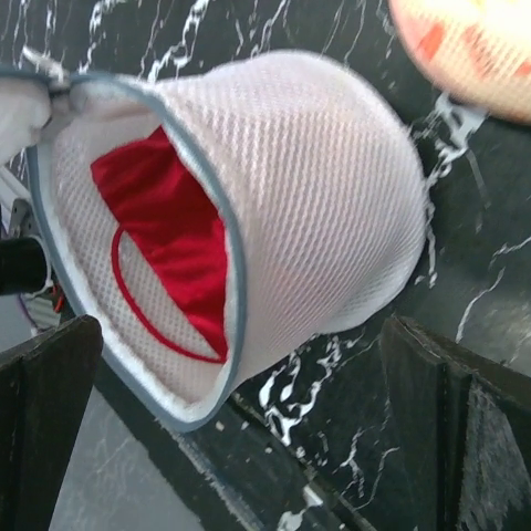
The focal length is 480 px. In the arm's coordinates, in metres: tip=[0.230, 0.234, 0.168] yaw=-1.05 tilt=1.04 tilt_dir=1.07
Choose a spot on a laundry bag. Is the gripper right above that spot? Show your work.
Laundry bag: at (231, 194)
Where the gripper would land: (428, 291)
Gap right in the image ≈ -0.006 m
Gap up in the image ≈ 0.042 m
Image right, in the arm's axes = (cos(yaw), sin(yaw)) = (cos(-1.05), sin(-1.05)) = (0.498, -0.867)
Image up, in the arm's axes = (-sin(yaw), cos(yaw)) = (0.867, 0.498)
Move = gap right · image right + gap up · image up = -0.006 · (0.498, -0.867) + 0.042 · (0.867, 0.498) = (0.033, 0.026) m
Goal = tip + move = (0.230, 0.234) + (0.033, 0.026) = (0.263, 0.260) m
Distance to move = √(0.033² + 0.026²) = 0.042 m
Lined up (within 0.02 m)? 0.042 ≥ 0.02, so no
